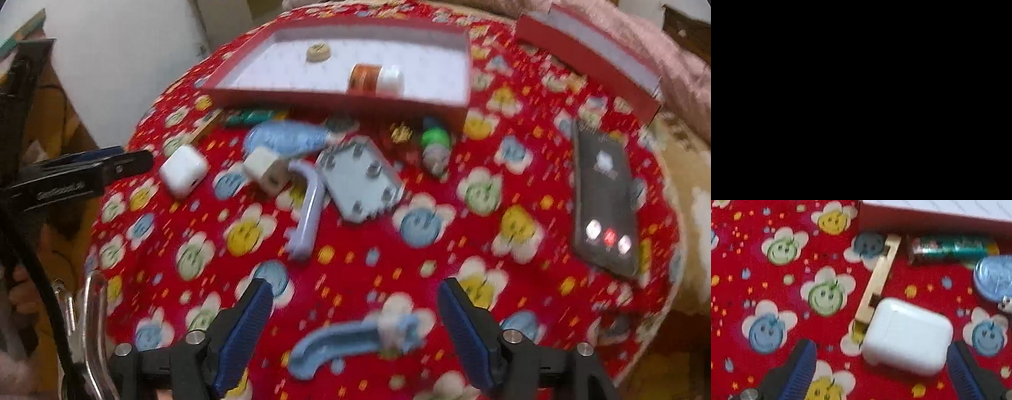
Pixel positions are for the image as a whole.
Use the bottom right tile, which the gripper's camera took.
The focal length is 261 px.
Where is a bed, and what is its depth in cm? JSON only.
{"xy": [730, 259], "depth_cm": 19.9}
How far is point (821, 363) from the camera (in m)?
0.166
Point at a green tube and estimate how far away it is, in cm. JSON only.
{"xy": [952, 247], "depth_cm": 20.7}
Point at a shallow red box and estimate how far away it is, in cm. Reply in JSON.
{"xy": [976, 219], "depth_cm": 19.7}
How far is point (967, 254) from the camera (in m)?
0.207
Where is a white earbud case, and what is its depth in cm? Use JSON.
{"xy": [908, 337], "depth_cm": 16.0}
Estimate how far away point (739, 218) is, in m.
0.225
